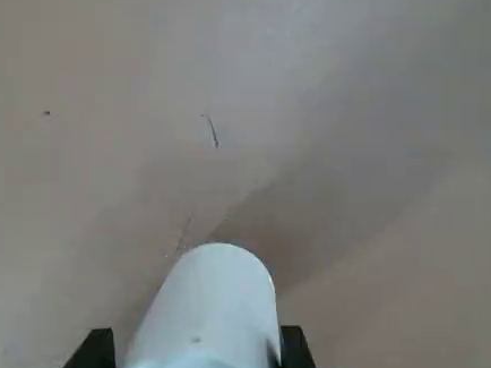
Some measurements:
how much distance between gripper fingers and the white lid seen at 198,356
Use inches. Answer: ~1.6 in
